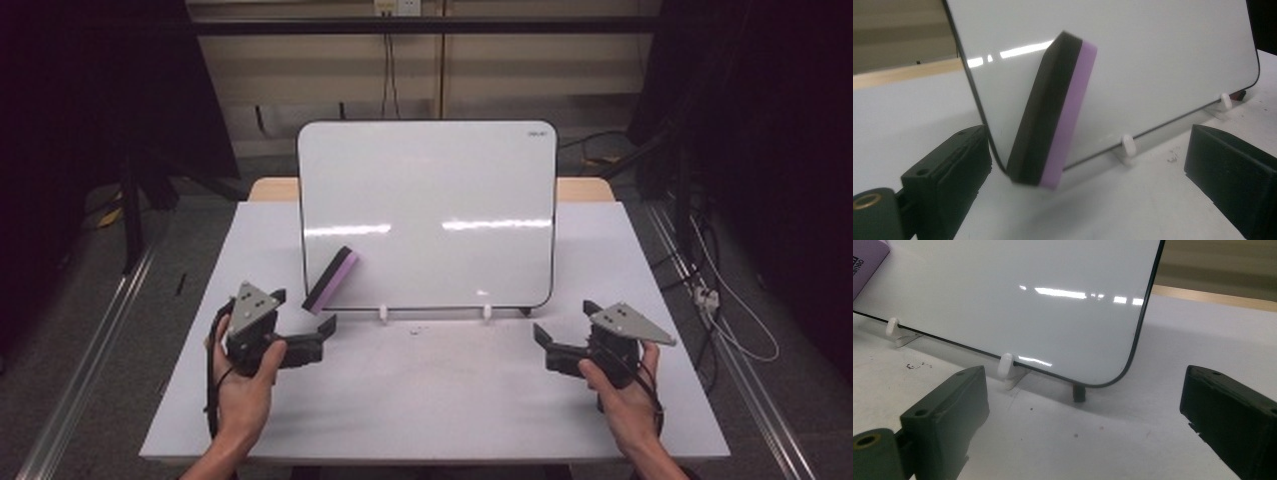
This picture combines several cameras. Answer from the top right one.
estimated depth of the point at (898, 102): 295 mm
3D distance between the point at (1070, 164) and the white clips @ (1127, 145): 63 mm
the point at (881, 23) depth from viewpoint: 1020 mm
camera range to the point at (1118, 204): 202 mm
camera range to the white clips @ (1127, 145): 219 mm
distance from camera to the point at (1212, 67): 281 mm
sensor-to-point at (1105, 123) distance: 215 mm
